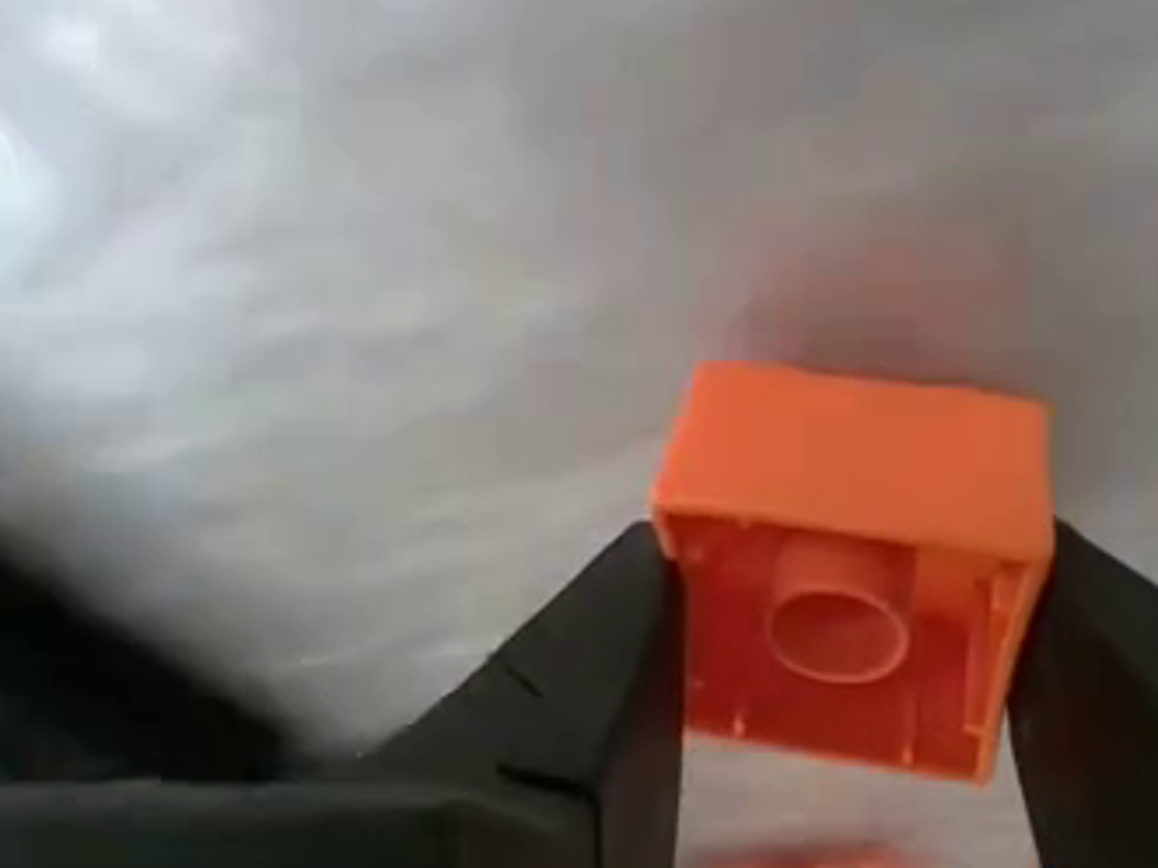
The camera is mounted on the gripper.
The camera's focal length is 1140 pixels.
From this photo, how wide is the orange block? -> approx. 0.030 metres
